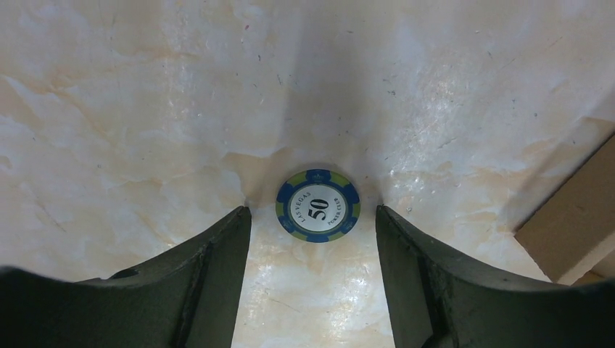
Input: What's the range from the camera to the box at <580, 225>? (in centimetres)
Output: About 12.6cm.
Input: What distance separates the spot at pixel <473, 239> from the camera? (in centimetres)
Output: About 15.6cm.
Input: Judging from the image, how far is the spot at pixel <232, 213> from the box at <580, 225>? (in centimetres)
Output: About 14.3cm.
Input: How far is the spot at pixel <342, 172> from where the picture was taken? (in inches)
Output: About 5.6in.
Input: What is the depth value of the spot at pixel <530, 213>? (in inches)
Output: About 5.9in.
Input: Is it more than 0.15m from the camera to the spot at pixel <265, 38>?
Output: No.
